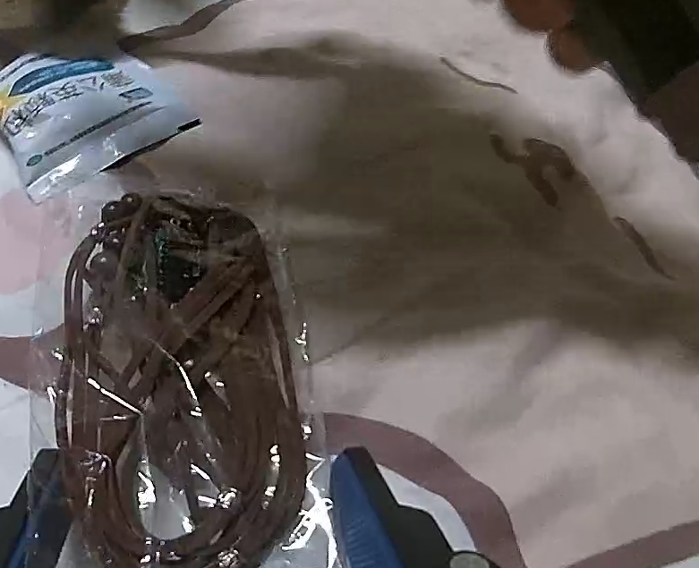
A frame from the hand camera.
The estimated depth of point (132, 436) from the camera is 11.0 cm.
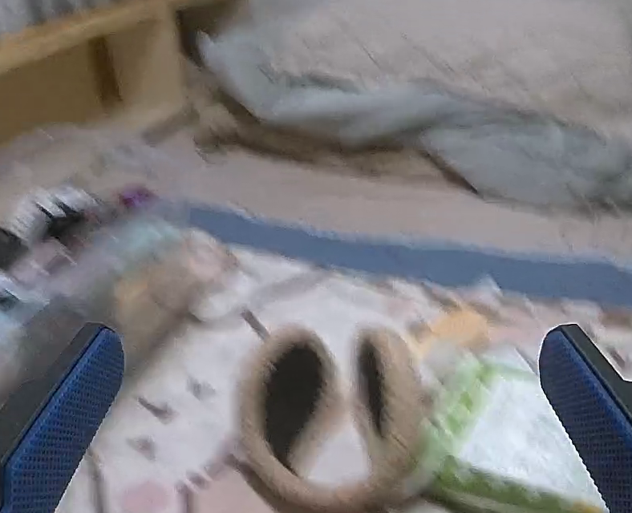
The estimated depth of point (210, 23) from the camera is 136.3 cm.
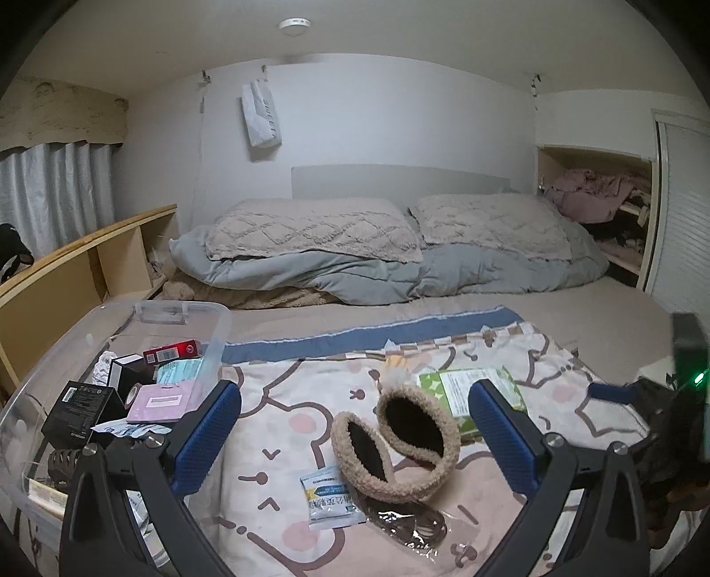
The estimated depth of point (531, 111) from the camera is 101.6 cm.
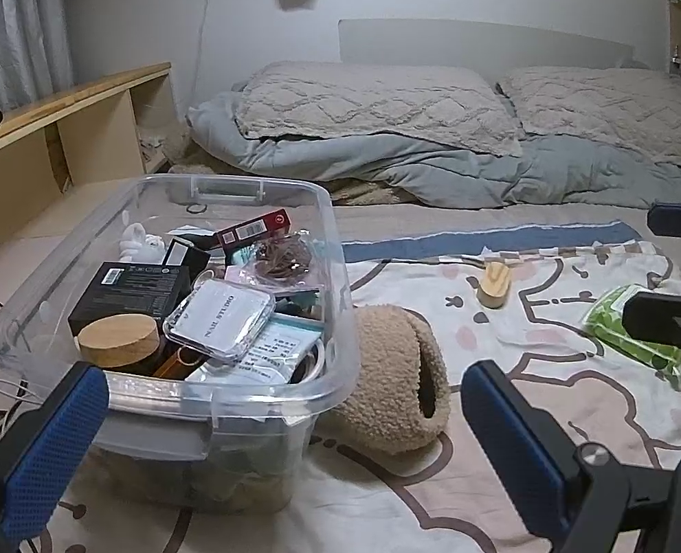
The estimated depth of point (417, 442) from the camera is 37.0 cm.
